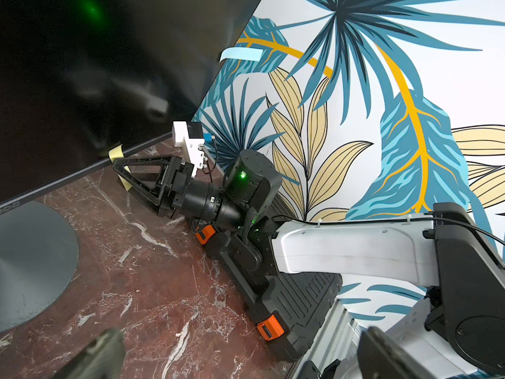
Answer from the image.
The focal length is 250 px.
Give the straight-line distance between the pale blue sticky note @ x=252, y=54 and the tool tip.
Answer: 15.7 inches
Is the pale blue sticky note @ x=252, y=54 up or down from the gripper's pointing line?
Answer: up
